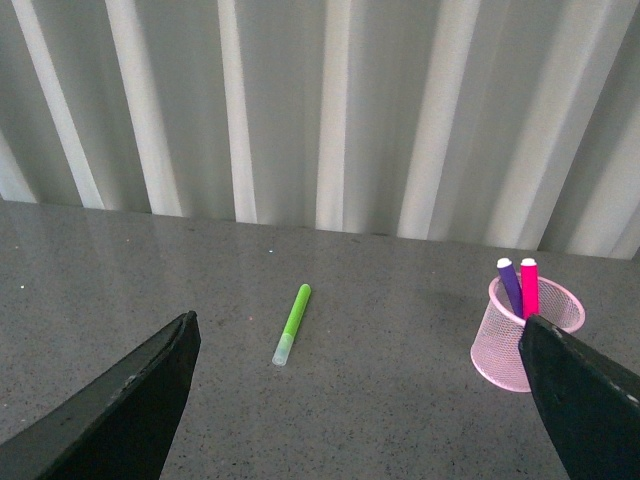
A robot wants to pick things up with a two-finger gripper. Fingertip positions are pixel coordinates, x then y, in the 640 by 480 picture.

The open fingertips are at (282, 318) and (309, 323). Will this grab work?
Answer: Yes

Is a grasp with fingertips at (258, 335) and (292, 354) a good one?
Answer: No

